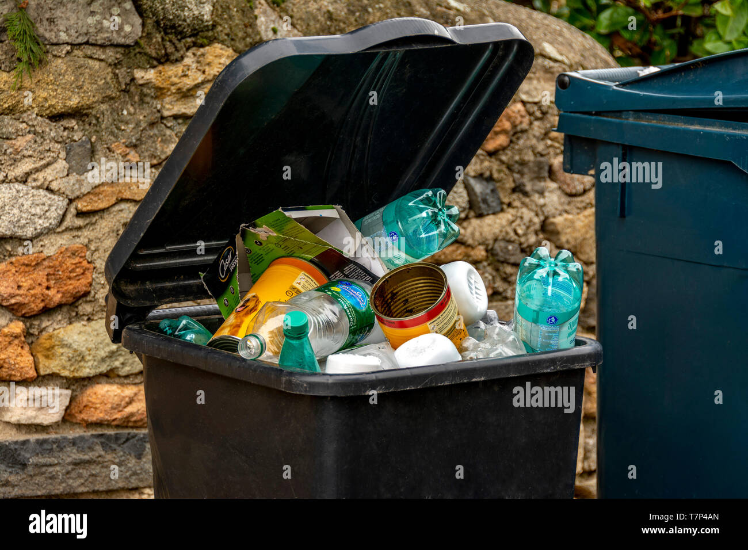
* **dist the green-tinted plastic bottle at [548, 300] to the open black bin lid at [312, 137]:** 0.42 m
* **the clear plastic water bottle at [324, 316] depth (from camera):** 1.55 m
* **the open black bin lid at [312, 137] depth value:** 1.70 m
